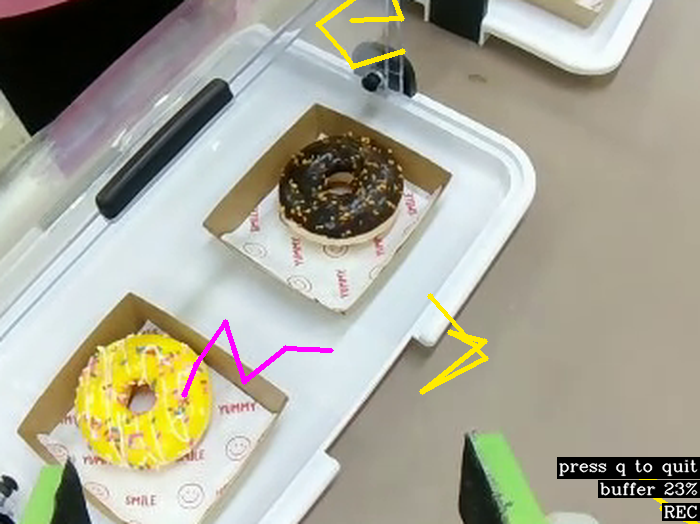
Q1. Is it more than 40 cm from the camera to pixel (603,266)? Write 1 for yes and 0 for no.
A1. 1

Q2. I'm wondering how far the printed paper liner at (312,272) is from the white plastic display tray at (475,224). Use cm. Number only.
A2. 13.0

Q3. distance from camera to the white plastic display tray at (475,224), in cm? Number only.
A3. 52.5

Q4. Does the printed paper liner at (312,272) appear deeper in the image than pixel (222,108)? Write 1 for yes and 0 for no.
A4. 1

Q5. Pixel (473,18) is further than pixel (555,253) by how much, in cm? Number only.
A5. 7.9

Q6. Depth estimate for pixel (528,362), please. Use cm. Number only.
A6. 48.0

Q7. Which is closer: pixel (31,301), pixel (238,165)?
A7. pixel (31,301)

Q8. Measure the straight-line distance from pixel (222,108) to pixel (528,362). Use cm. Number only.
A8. 27.8

